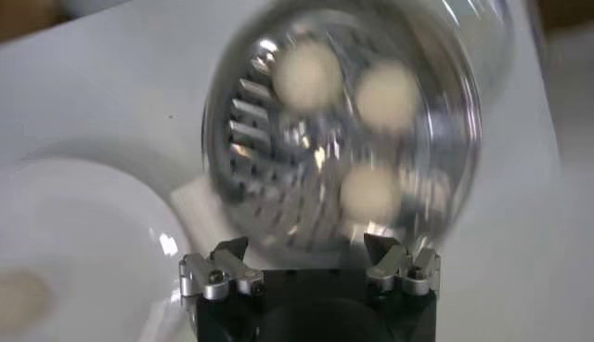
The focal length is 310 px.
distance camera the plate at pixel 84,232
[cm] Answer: The plate at pixel 84,232 sits about 42.2 centimetres away.
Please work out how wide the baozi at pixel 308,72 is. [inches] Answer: Close to 2.8 inches.
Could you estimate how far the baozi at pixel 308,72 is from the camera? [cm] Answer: About 31.5 centimetres from the camera.
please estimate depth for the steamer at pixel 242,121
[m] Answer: Estimated at 0.332 metres.
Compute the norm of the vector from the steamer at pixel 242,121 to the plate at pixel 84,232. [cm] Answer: Close to 28.9 centimetres.
